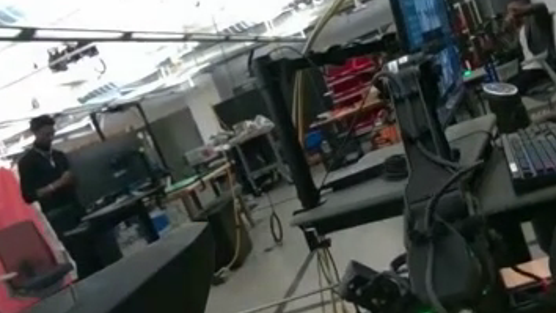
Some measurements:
What's the distance from my viewpoint to pixel x=7, y=302? Answer in metres.
Somewhere near 4.63m.
What's the distance from my viewpoint to pixel x=143, y=54? Answer in metres.
Somewhere near 5.28m.
What's the distance from my viewpoint to pixel x=77, y=186? Answer in metres.
Somewhere near 4.28m.
What's the distance from my viewpoint to pixel x=278, y=304? Answer in metres.
Somewhere near 3.41m.
What's the distance from my viewpoint to pixel x=101, y=239? Answer in metres.
Somewhere near 4.29m.
